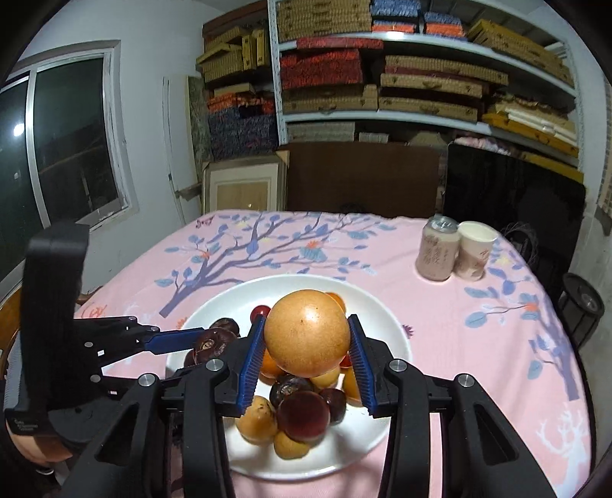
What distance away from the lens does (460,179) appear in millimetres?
905

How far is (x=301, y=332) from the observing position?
0.101 m

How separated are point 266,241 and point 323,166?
2.870 ft

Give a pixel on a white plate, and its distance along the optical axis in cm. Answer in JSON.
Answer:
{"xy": [386, 330], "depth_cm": 24.6}

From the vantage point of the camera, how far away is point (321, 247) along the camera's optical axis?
45.2 centimetres

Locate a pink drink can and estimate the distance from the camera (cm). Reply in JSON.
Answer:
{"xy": [438, 249], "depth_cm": 31.9}

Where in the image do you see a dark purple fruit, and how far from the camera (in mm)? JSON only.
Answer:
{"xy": [214, 343], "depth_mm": 172}

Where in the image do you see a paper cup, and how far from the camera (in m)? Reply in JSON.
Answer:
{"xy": [476, 249], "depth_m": 0.300}

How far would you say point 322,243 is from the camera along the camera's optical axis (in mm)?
464

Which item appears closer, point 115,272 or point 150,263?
point 150,263

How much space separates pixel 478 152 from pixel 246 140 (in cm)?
137.3

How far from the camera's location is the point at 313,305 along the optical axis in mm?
107

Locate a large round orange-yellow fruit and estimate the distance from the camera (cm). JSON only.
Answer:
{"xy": [308, 333], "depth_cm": 10.1}

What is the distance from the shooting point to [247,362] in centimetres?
8.1

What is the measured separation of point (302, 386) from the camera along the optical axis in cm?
18.9

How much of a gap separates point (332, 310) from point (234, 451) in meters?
0.167

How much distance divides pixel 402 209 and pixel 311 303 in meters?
1.196

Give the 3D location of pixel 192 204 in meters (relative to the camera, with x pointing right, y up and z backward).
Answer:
(-0.821, 0.405, -1.509)

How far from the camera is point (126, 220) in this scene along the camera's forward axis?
1.054 meters

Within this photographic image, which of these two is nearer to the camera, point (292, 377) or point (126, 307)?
point (292, 377)

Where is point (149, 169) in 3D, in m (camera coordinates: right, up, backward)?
(-0.967, 0.556, -1.121)

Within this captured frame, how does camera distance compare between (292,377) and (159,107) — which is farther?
(159,107)
